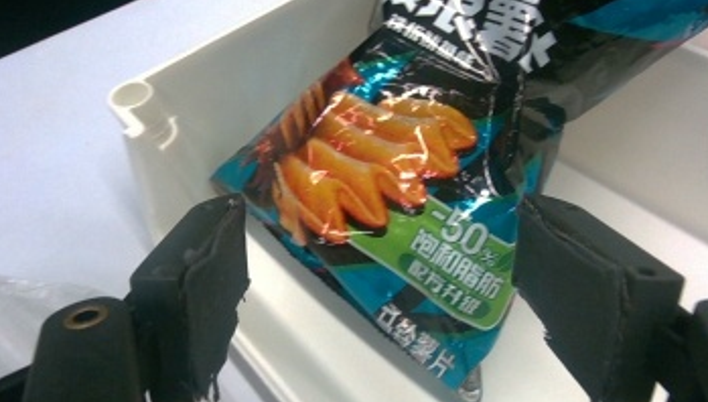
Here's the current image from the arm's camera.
Tell me whether the spot at <254, 110> is closer to the camera than the white bin seen at <179, 108>. (Y/N)
N
Tell me whether the spot at <414, 7> is closer to the camera than the spot at <106, 41>. (Y/N)
Y
Tell me whether the spot at <502, 287> is closer to the camera than the spot at <161, 297>. (Y/N)
N
Tell me whether the spot at <410, 98> is closer to the camera than the spot at <203, 82>. (Y/N)
Y
Please compute the straight-line distance between the white bin seen at <179, 108> and the spot at <254, 110>. I need it in centimeters. Round it. Number only.
4
